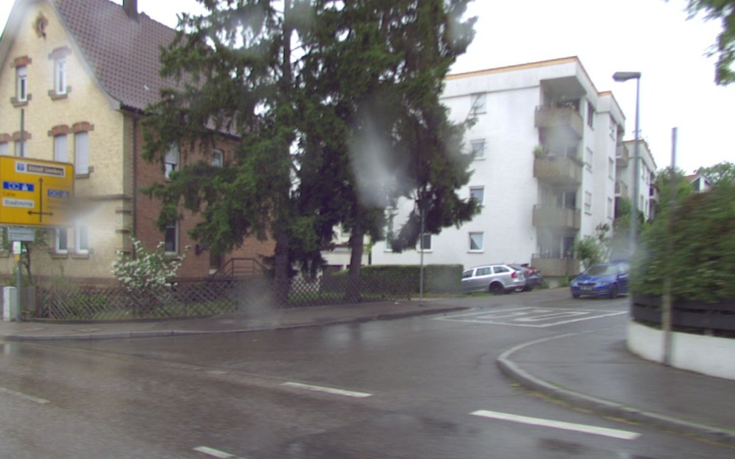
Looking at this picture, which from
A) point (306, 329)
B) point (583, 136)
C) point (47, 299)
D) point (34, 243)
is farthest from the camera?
point (583, 136)

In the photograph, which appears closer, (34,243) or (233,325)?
(233,325)

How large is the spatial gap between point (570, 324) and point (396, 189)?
636 cm

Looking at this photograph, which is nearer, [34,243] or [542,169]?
[34,243]

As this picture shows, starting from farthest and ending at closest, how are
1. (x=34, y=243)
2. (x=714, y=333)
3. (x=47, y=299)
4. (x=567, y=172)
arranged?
(x=567, y=172)
(x=34, y=243)
(x=47, y=299)
(x=714, y=333)

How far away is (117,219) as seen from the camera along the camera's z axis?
21.9 meters

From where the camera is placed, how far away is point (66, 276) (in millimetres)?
21804

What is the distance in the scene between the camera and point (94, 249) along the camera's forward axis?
22390 mm

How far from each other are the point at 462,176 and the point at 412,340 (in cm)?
881

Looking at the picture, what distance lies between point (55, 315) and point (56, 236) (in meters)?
7.14

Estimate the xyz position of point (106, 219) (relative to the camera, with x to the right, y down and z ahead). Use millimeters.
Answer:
(-9701, -385, 22150)

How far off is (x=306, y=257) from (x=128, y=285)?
5998mm

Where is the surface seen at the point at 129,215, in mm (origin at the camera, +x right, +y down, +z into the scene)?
(-8755, -499, 22051)

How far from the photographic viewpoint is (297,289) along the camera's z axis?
18446 millimetres

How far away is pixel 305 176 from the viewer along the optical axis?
1788cm

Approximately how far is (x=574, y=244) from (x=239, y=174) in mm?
26544

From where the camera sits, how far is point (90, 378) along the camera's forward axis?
2164cm

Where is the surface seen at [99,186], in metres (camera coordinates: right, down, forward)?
(-10.02, -1.57, 22.37)

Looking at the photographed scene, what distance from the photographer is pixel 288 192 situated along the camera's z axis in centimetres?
1678

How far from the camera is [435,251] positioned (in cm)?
3854

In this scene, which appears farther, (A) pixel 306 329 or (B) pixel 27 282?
(B) pixel 27 282

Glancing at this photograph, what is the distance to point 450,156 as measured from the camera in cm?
2030

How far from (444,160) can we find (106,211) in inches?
490
